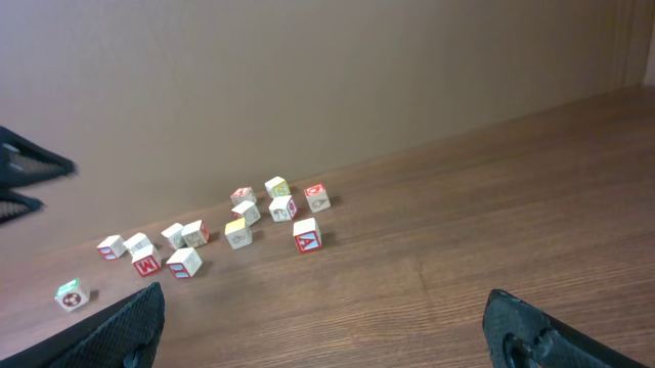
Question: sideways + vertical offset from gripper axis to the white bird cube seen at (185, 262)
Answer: Left 19.1 centimeters, down 21.4 centimeters.

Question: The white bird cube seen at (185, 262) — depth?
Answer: 45.1 centimeters.

